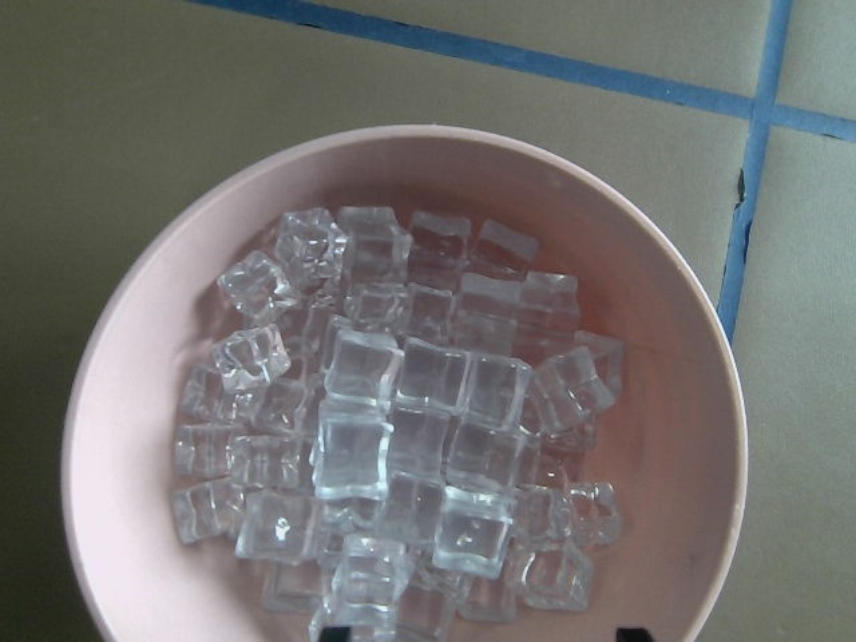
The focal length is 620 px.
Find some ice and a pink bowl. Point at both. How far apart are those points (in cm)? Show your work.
Ice: at (250, 357), depth ≈ 22.1 cm
Pink bowl: at (670, 451), depth ≈ 22.1 cm
Offset in the image plane ≈ 15.4 cm
Depth offset = 22.1 - 22.1 = 0.0 cm
Straight-line distance = √(offset in the image plane² + depth offset²) = √(15.4² + 0.0²) = 15.4 cm
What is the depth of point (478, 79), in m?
0.28
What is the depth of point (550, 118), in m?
0.28
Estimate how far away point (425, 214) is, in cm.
23.3
